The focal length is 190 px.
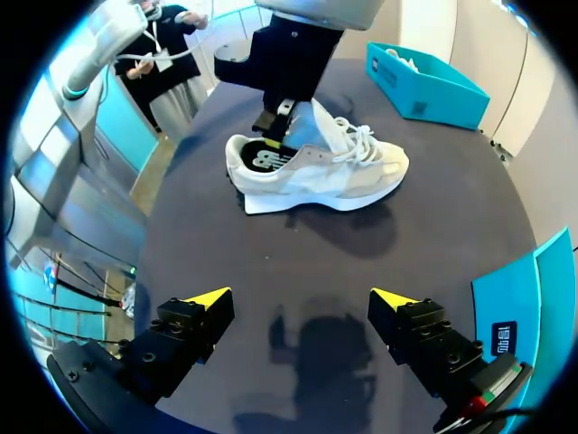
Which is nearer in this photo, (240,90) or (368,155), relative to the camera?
(368,155)

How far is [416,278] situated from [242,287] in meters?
0.258

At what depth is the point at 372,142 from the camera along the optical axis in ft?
0.795

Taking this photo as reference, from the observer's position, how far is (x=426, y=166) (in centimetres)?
31.5

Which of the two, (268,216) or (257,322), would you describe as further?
(268,216)

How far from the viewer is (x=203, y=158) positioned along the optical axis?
0.401 m

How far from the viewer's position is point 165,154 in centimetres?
177.6

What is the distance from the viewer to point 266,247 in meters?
0.284

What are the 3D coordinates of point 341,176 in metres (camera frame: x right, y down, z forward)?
(0.055, -0.062, 0.250)

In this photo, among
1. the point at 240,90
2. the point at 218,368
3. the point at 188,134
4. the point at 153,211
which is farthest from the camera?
the point at 240,90

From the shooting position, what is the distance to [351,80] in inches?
19.85

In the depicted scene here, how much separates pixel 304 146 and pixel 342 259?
0.527 ft

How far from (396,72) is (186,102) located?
3.686 ft

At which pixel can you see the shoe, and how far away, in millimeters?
(316, 172), 235 millimeters

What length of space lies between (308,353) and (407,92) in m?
0.559

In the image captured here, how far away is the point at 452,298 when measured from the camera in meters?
0.208

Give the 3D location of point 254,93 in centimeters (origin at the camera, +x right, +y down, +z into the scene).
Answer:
(-16.2, -44.1, 52.8)

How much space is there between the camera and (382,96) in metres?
0.444
